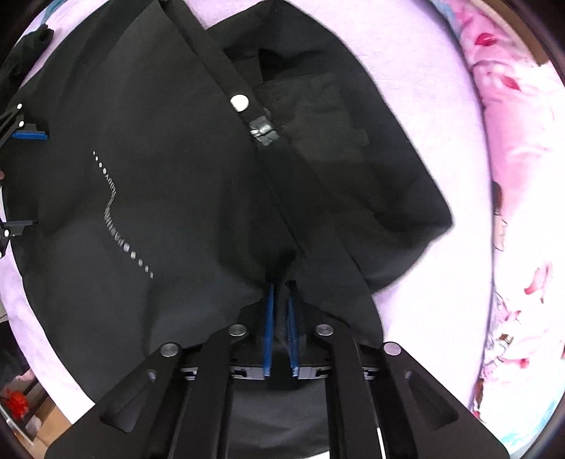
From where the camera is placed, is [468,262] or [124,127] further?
[468,262]

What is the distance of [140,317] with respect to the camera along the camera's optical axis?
0.146m

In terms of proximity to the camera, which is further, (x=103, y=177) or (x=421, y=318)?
(x=421, y=318)

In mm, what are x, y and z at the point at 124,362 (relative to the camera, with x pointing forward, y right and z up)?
(143, -153, -121)

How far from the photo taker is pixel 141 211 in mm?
141

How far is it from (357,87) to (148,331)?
0.277m

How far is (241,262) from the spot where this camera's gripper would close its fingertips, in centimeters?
3.8

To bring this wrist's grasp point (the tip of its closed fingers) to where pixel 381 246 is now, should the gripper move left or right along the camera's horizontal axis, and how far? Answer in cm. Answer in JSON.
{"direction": "right", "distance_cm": 7.3}

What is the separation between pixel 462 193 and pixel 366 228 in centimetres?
13.0

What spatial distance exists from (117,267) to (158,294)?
4.6 centimetres

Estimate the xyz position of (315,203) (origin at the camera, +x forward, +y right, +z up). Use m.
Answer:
(0.144, 0.023, 0.023)

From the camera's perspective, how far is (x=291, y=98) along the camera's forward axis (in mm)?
147

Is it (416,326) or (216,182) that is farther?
(416,326)

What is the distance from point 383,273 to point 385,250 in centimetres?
1.9

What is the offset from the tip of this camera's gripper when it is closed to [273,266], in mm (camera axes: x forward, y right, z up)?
(16, -7, 17)

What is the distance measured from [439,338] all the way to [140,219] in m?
0.348

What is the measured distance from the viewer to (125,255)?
0.143m

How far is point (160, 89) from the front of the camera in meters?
0.127

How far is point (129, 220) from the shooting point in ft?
0.462

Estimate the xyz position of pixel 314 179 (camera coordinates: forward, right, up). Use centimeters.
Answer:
(15.2, 2.4, 4.2)

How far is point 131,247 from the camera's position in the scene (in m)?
0.143

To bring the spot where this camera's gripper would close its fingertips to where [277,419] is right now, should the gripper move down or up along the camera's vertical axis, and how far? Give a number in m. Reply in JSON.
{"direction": "down", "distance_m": 0.132}

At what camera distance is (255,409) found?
146 millimetres

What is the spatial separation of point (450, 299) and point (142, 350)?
330 mm

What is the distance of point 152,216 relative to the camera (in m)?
0.141
